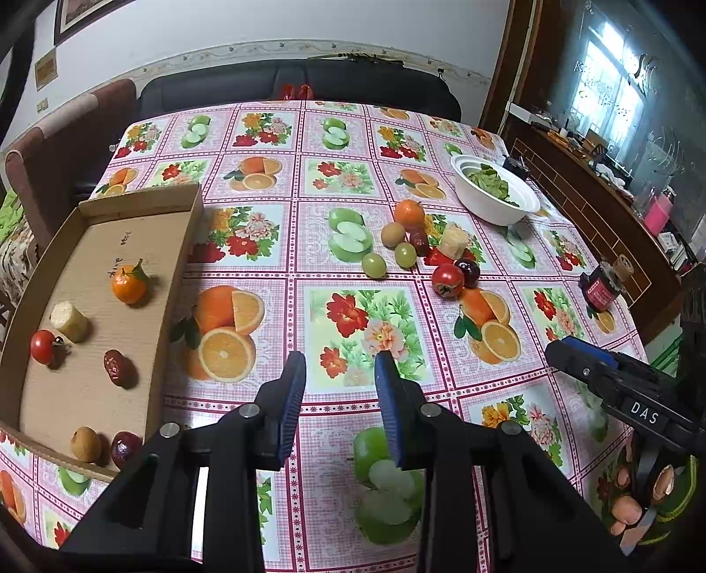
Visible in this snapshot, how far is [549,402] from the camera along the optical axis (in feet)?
0.605

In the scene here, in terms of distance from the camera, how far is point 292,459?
15.3cm

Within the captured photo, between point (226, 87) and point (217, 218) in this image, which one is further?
point (226, 87)

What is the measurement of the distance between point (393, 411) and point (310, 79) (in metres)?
1.491

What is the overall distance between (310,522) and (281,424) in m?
0.119

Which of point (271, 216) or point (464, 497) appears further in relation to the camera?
point (271, 216)

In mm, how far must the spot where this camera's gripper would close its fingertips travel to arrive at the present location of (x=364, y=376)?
76

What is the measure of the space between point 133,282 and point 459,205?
41.2 cm

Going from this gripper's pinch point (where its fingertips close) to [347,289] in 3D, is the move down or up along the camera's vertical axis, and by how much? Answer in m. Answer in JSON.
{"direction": "up", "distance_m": 0.034}

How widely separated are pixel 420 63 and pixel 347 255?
1689mm

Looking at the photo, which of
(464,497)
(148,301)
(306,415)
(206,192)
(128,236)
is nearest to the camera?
(464,497)

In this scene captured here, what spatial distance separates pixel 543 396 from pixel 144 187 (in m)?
0.565

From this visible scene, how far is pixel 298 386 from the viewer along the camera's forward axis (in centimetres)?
9.8

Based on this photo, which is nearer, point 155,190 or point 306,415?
point 306,415

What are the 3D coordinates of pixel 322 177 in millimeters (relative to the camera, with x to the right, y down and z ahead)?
(-24, -156, 359)

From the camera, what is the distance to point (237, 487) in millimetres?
46

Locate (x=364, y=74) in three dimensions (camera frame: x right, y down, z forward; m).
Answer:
(0.133, -1.145, 1.111)

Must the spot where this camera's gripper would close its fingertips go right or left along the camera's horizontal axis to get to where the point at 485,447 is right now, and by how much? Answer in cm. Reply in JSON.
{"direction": "right", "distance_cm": 4.3}

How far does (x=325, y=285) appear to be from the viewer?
0.248 meters

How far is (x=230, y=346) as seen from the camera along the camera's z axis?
0.653 ft

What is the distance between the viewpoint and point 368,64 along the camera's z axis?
1128mm

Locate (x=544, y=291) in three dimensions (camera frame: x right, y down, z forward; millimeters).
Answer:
(265, 3, 278)

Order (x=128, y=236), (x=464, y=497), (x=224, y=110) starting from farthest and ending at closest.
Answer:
(x=224, y=110), (x=128, y=236), (x=464, y=497)

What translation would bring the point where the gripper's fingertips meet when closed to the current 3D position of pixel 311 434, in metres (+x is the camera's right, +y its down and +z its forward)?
(-0.019, 0.064, 0.035)

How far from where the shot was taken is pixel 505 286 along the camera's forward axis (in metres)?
0.275

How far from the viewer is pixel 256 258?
0.258 metres

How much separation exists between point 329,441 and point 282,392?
0.103 metres
